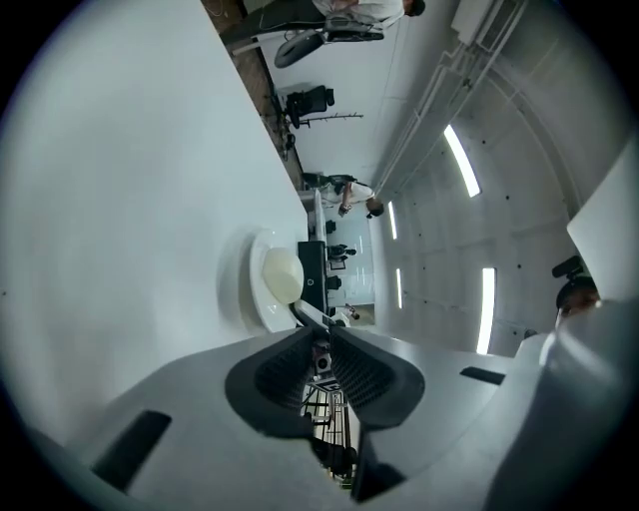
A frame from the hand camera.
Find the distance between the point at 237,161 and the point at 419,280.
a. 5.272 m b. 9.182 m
a. 5.272 m
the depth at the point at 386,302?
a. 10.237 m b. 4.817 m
b. 4.817 m
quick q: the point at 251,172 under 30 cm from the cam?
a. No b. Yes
b. Yes
